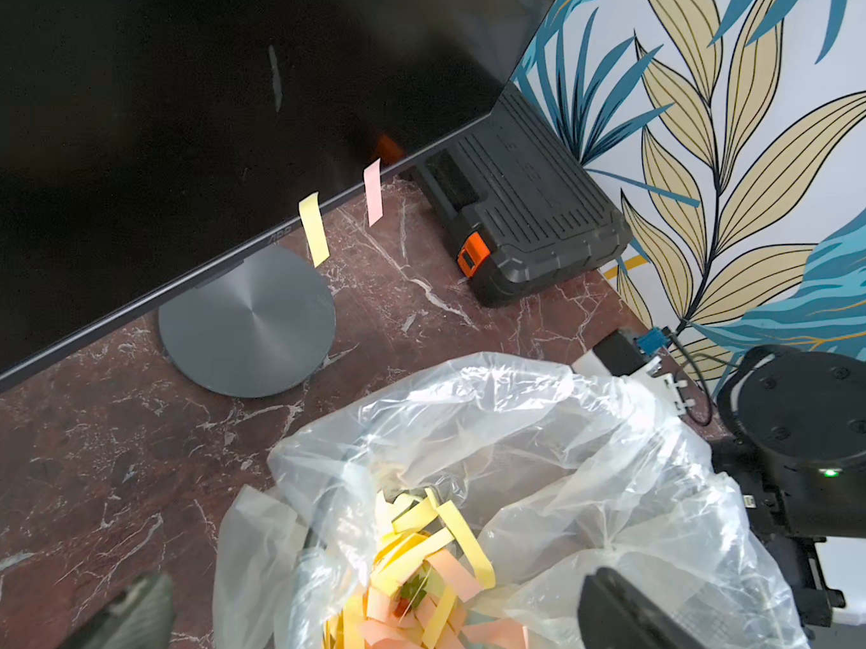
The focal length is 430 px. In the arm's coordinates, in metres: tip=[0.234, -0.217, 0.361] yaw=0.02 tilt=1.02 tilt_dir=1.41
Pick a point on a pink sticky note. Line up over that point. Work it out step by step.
Pink sticky note: pixel (374, 168)
Spot straight below the gripper: (313, 597)
Offset right in the picture ≈ 0.044 m
Offset up in the picture ≈ 0.325 m
Picture right, in the arm's axes = (cos(yaw), sin(yaw)) = (cos(0.02), sin(0.02)) = (1.000, 0.020)
Picture up, in the arm's axes = (-sin(yaw), cos(yaw)) = (-0.020, 1.000)
Move = offset right * picture right + offset up * picture up = 0.044 * (1.000, 0.020) + 0.325 * (-0.020, 1.000) = (0.037, 0.326) m
Target = tip + move = (0.234, -0.217) + (0.037, 0.326) = (0.271, 0.109) m
Distance to move = sqrt(0.037^2 + 0.326^2) = 0.328 m
Lined up before moving (within 0.02 m)? 0.328 >= 0.02, so no
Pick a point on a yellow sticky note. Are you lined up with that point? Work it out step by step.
Yellow sticky note: pixel (447, 511)
Spot straight below the gripper: (313, 597)
Offset right in the picture ≈ 0.132 m
Offset up in the picture ≈ 0.062 m
Picture right, in the arm's axes = (cos(yaw), sin(yaw)) = (cos(0.02), sin(0.02)) = (1.000, 0.020)
Picture up, in the arm's axes = (-sin(yaw), cos(yaw)) = (-0.020, 1.000)
Move = offset right * picture right + offset up * picture up = 0.132 * (1.000, 0.020) + 0.062 * (-0.020, 1.000) = (0.131, 0.065) m
Target = tip + move = (0.234, -0.217) + (0.131, 0.065) = (0.365, -0.152) m
Distance to move = sqrt(0.131^2 + 0.065^2) = 0.146 m
Lined up (within 0.02 m)? 0.146 >= 0.02, so no
